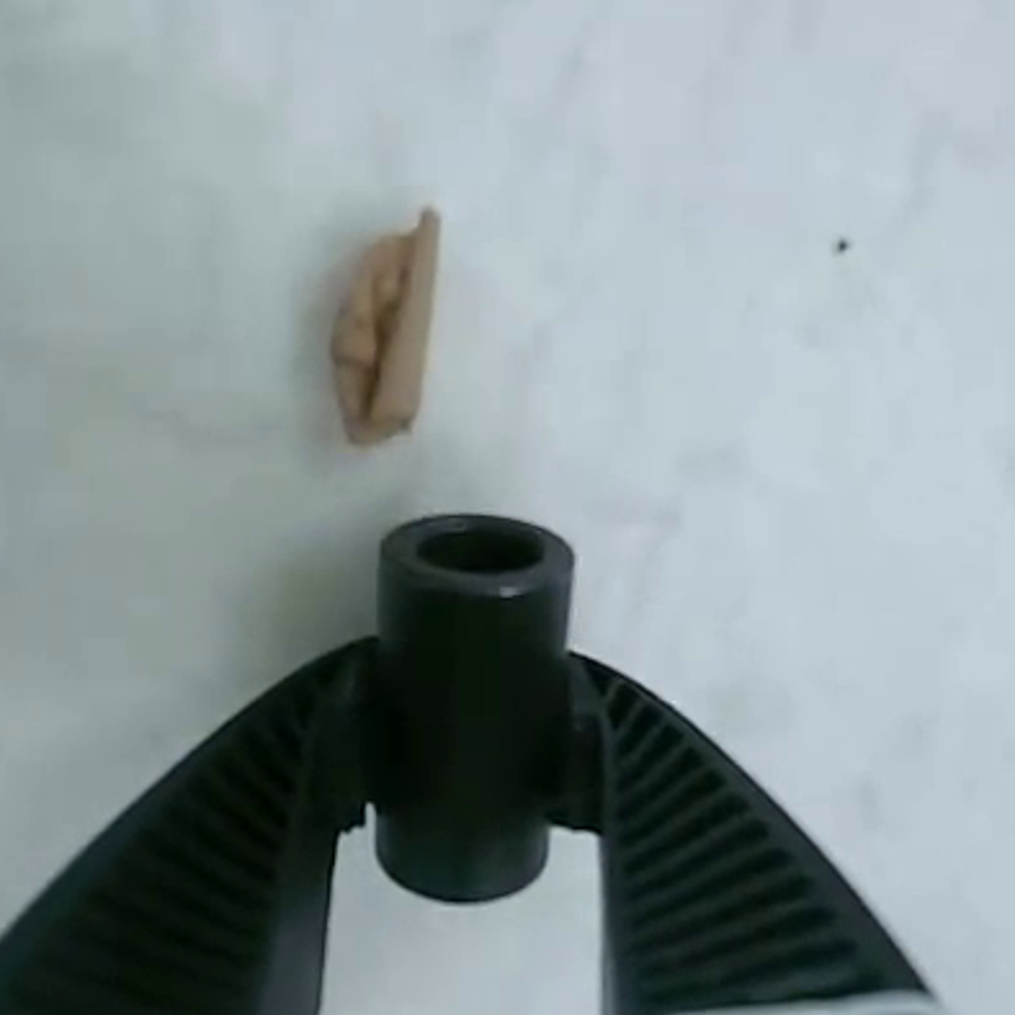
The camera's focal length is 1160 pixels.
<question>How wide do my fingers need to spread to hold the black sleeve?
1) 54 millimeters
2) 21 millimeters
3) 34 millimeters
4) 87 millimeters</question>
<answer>2) 21 millimeters</answer>
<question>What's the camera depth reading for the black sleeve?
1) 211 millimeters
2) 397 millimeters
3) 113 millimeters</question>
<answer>3) 113 millimeters</answer>
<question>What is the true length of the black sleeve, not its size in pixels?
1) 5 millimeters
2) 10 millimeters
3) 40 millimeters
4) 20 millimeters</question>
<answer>3) 40 millimeters</answer>
